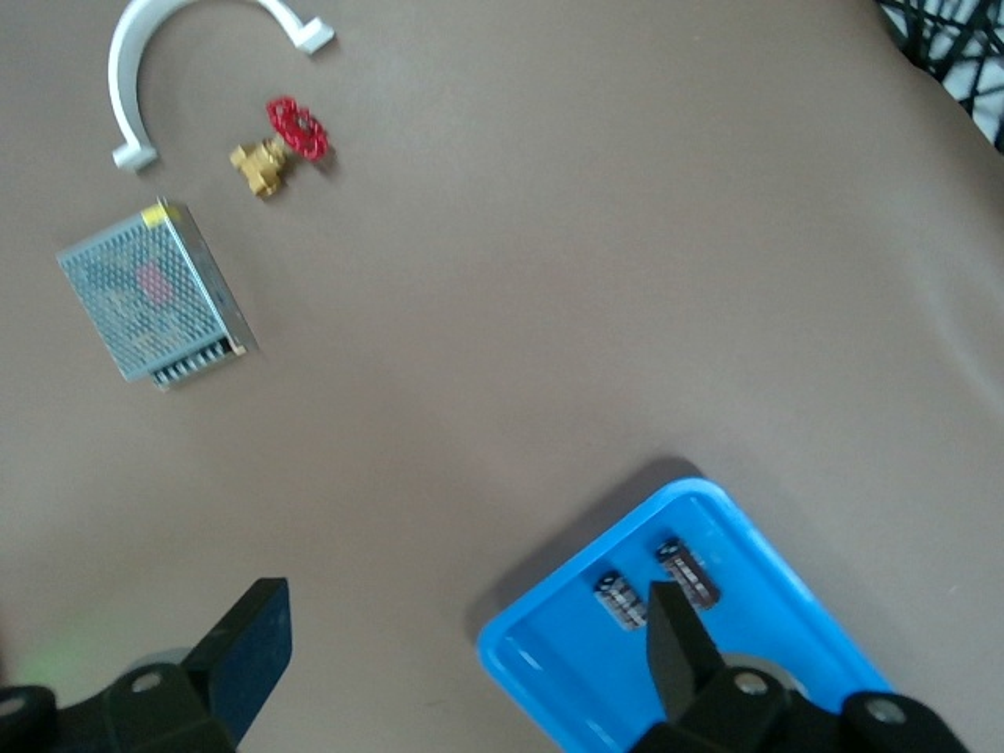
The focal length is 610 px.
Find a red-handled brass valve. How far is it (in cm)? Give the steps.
Location: (301, 137)
Edges: (239, 170), (313, 117)
Span in pixels = √((313 − 239)² + (170 − 117)²) = 91 px
Actual span ≈ 7.3 cm
Depth = focal length × actual span / span in pixels = 610 × 7.3 / 91 = 48.9 cm
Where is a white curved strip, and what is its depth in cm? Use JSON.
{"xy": [130, 121], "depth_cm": 47.4}
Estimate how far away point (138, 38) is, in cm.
47.1
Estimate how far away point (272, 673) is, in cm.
14.2
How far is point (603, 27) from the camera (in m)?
0.47
